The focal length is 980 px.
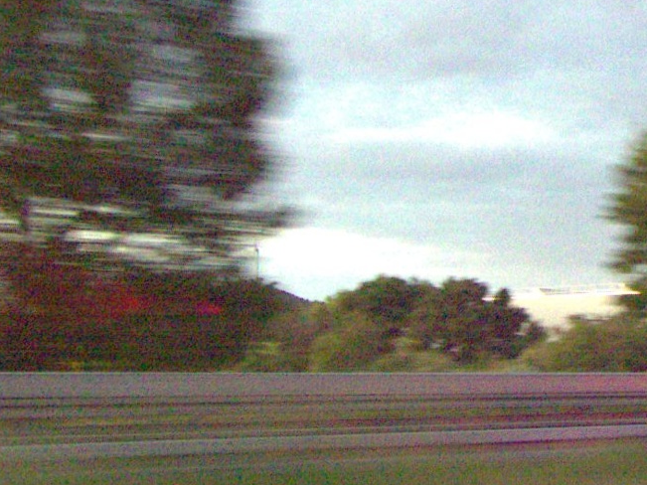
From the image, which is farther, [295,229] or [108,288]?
[295,229]

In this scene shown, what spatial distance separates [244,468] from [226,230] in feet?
42.5

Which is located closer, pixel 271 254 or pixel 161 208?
pixel 161 208

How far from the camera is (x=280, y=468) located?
7.61 meters

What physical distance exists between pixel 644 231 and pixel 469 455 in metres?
21.1

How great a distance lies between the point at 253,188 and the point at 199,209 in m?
1.60

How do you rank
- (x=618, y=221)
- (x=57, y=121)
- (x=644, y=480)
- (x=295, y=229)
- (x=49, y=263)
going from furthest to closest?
(x=618, y=221) > (x=295, y=229) > (x=49, y=263) > (x=57, y=121) > (x=644, y=480)

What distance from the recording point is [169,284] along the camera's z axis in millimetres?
20367

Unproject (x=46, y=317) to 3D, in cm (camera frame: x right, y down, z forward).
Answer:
(-490, 138, 1968)

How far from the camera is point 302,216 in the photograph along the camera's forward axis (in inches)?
847

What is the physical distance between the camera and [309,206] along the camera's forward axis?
71.3 ft

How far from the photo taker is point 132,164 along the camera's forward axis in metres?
19.4

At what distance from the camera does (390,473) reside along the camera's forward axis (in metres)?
7.43

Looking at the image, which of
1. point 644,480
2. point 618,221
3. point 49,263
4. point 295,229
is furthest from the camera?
point 618,221

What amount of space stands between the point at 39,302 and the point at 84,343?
1072 millimetres

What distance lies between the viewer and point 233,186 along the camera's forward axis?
20.0 m

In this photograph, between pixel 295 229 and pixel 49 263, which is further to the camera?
pixel 295 229

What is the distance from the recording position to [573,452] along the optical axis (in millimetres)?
8447

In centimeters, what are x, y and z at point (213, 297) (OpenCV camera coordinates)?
(-220, 115, 2179)

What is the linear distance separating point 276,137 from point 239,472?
44.7 ft

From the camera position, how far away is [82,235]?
827 inches

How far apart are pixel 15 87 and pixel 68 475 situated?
12.5 metres

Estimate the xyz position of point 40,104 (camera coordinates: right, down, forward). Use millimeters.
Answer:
(-4505, -2125, 18194)
